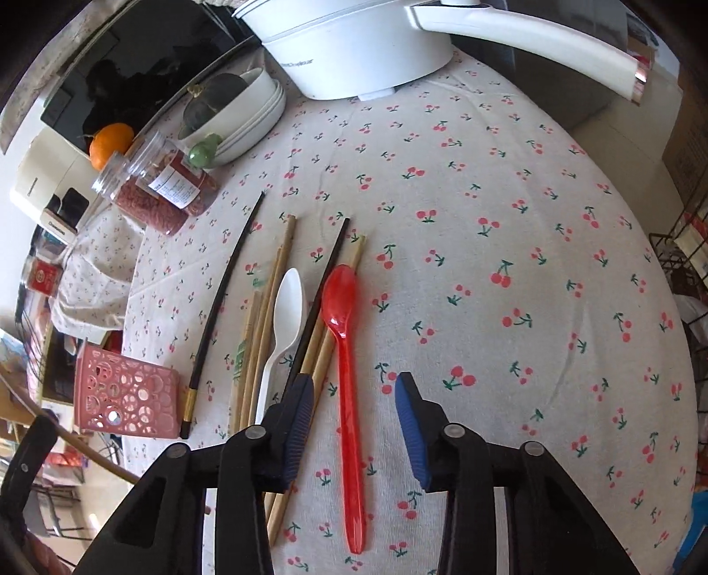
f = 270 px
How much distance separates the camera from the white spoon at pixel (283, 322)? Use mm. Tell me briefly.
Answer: The camera is separated from the white spoon at pixel (283, 322) by 181 millimeters.
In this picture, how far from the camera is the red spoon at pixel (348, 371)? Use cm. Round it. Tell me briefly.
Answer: The distance from the camera to the red spoon at pixel (348, 371) is 16 centimeters.
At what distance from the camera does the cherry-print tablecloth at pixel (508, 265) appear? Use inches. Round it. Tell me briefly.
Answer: Looking through the camera, the cherry-print tablecloth at pixel (508, 265) is about 6 inches away.
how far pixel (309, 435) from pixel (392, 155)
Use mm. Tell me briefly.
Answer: The estimated distance from pixel (392, 155) to pixel (309, 435) is 223 millimeters.
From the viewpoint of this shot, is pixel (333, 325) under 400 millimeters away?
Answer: yes
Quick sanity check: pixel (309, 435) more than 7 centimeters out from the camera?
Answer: yes
